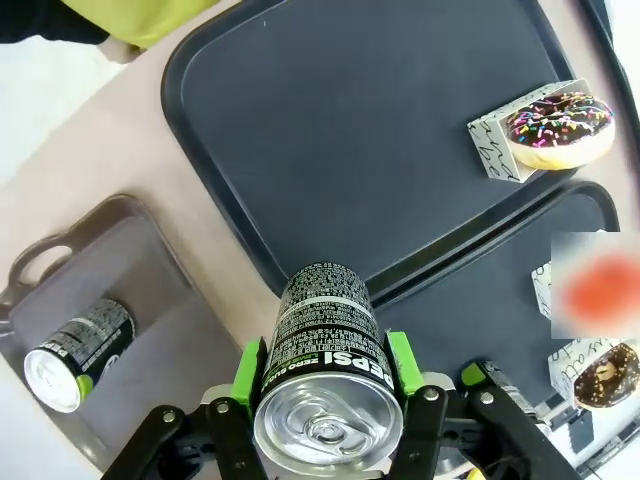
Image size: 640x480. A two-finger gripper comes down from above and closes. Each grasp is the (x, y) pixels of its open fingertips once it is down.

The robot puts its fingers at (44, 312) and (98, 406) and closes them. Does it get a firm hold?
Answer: Yes

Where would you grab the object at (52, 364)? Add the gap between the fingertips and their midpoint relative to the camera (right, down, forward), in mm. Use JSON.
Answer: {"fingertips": [[37, 326], [102, 397]], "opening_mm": 74, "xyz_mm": [-189, 89, 218]}

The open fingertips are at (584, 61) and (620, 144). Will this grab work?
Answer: No

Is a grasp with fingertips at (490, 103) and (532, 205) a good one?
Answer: No

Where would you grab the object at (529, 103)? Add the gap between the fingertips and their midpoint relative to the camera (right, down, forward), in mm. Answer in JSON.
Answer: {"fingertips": [[547, 81], [586, 183]], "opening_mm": 85, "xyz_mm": [187, -83, 216]}

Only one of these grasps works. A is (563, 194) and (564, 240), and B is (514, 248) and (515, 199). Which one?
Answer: B

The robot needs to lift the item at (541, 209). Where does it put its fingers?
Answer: [[512, 205], [520, 240]]

